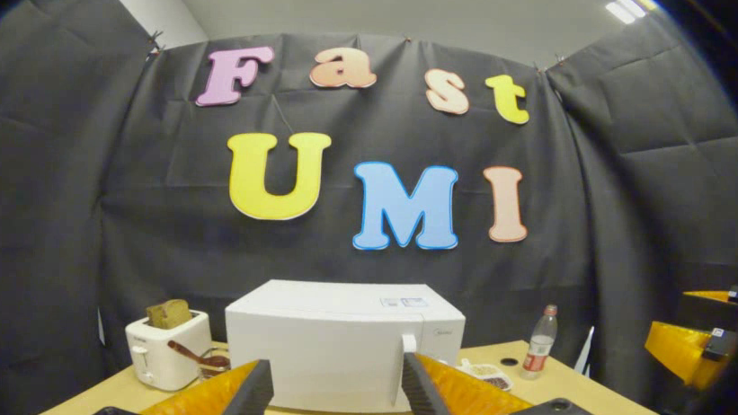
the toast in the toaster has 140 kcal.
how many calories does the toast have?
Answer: 140 kcal
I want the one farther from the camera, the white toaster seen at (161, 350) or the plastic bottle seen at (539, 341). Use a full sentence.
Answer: Out of the white toaster seen at (161, 350) and the plastic bottle seen at (539, 341), the one further from the camera is the plastic bottle.
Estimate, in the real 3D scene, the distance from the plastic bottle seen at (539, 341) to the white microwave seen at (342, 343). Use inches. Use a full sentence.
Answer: The Euclidean distance from the plastic bottle seen at (539, 341) to the white microwave seen at (342, 343) measures 19.7 in.
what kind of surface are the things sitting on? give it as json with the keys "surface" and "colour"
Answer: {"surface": "table", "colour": "light tan"}
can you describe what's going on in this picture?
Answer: a gripper with orange fingers is facing a table with a white microwave, a toaster with bread sticking out and a bottle. behind it all, colourful letters are stuck on a black cloth backdrop.
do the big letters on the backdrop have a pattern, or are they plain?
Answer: plain solid colours
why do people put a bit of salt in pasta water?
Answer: it seasons the pasta while it cooks so it tastes better.
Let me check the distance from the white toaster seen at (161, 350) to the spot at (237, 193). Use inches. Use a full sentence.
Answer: The distance of the white toaster seen at (161, 350) from the spot at (237, 193) is about 23.9 in.
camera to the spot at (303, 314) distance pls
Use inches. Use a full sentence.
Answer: Relative to the camera, the spot at (303, 314) sits at a depth of 17.9 in.
